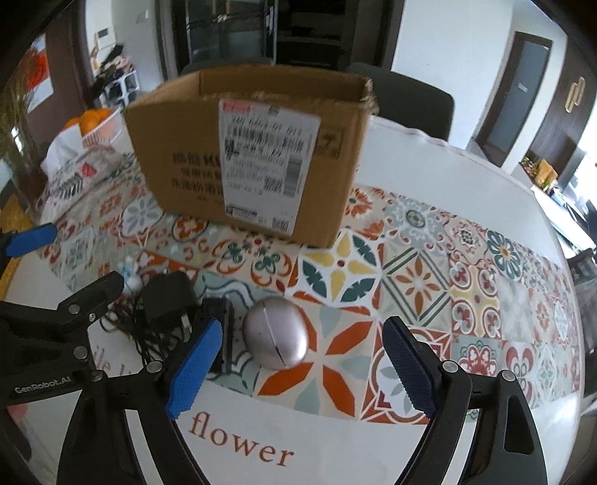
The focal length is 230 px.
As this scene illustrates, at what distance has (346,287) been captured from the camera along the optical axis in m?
0.224

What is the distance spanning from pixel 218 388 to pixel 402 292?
0.658 ft

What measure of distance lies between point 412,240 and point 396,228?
2.5cm

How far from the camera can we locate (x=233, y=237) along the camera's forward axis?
24.8 centimetres

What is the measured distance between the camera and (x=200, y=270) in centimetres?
22.3

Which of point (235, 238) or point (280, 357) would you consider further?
point (235, 238)

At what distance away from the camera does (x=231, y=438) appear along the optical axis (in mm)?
140

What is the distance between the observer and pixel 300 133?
0.139 m

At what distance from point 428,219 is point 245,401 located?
311 mm

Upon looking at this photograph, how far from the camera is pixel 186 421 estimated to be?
143 millimetres

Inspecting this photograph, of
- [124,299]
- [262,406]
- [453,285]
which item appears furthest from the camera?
[453,285]

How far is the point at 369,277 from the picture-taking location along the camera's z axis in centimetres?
23.1

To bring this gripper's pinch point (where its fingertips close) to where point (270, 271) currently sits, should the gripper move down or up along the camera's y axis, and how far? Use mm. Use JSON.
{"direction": "up", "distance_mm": 22}

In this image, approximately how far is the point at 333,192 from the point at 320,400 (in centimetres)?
17.1

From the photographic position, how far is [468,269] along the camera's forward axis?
24.4 cm

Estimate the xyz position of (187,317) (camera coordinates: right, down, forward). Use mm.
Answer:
(-98, 52, 175)

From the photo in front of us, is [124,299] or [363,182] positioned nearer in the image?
[124,299]

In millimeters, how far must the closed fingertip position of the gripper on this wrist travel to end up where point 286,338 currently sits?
46

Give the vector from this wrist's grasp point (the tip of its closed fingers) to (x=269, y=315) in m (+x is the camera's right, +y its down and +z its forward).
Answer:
(-0.026, 0.009, 0.045)

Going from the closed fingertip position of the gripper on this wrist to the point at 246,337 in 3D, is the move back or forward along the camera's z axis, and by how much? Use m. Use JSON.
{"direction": "forward", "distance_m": 0.042}

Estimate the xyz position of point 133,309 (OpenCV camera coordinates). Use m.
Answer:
(-0.164, 0.051, 0.177)

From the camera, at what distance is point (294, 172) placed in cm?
16.8

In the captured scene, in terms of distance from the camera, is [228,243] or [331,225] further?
[228,243]

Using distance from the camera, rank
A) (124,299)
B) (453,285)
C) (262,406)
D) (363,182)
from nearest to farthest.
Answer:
(262,406), (124,299), (453,285), (363,182)

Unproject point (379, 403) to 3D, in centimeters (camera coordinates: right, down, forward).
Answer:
(6.8, 12.8, 16.3)

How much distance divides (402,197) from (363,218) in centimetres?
8.5

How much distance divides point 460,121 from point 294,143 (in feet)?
4.812
